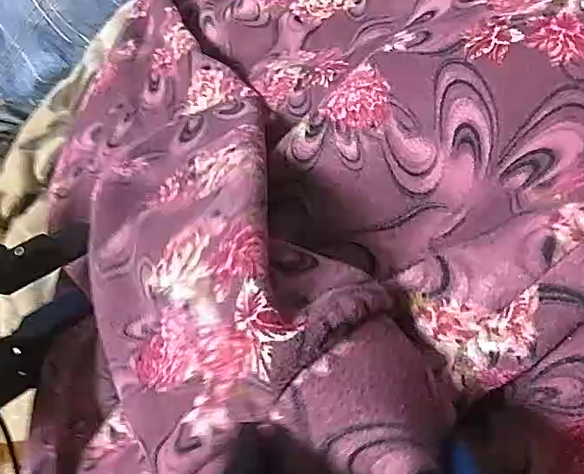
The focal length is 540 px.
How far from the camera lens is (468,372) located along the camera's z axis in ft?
0.40

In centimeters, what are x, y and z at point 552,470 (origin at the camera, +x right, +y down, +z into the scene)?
(6.0, 5.3, 10.6)

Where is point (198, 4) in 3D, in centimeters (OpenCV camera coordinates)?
(-6.3, -15.1, 32.6)

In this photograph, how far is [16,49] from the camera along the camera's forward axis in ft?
1.76

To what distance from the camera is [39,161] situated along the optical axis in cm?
46.3

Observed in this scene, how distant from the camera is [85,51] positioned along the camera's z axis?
476 mm

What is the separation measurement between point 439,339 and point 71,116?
40.4 centimetres

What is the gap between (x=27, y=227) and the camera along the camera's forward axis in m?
0.38

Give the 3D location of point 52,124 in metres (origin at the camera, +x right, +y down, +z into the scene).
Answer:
(-0.219, -0.106, 0.455)

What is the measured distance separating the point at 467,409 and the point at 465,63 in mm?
100

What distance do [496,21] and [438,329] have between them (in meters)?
0.10

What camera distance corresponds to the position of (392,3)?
20.9cm

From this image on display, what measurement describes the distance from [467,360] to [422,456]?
0.03 metres

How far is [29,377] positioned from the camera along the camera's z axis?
256mm

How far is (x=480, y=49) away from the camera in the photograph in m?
0.15

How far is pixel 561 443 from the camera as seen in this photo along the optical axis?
107mm
